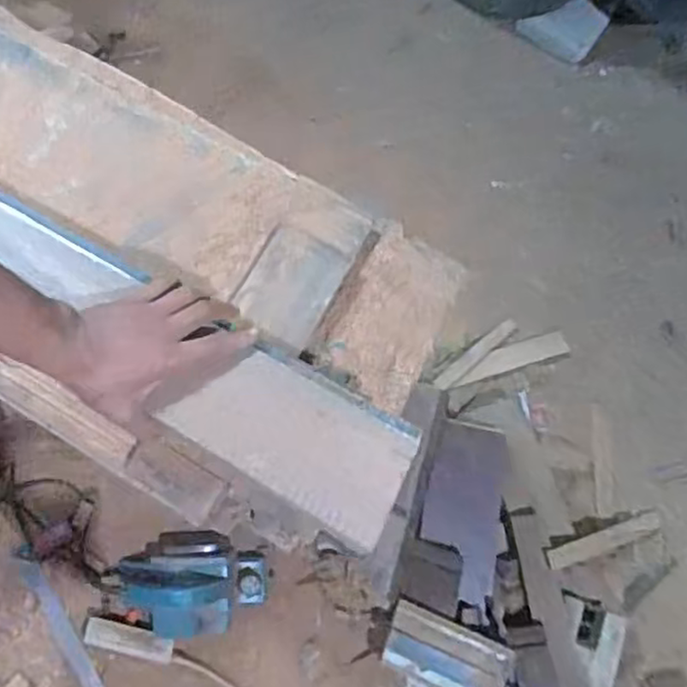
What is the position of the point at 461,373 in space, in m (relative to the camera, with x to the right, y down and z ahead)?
(0.242, 0.050, 1.630)

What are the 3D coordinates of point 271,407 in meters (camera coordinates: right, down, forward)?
(-0.068, 0.051, 0.603)

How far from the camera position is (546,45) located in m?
1.81

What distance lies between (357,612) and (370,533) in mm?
857

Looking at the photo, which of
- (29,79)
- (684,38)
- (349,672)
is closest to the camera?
(29,79)

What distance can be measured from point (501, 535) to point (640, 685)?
1.176ft

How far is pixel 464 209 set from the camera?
1955 millimetres

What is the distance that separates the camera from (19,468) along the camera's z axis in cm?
123.5

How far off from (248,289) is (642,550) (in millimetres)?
1230

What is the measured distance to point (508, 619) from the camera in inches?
56.97

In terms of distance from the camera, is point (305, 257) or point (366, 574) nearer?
point (305, 257)

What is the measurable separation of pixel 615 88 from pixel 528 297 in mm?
610

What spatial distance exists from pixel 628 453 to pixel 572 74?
3.321ft

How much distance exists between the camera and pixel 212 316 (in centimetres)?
60.4

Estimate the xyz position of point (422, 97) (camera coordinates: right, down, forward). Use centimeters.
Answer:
(20.4, -69.3, 188.9)

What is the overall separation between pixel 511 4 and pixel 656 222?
68.1cm

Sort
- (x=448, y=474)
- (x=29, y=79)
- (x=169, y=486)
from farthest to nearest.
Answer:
(x=448, y=474), (x=29, y=79), (x=169, y=486)

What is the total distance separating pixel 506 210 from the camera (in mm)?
1945

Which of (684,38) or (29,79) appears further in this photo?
(684,38)

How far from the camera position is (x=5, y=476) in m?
1.24

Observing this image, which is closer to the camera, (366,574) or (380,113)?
(366,574)

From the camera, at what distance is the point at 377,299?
2.591 ft

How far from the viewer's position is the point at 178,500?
670mm
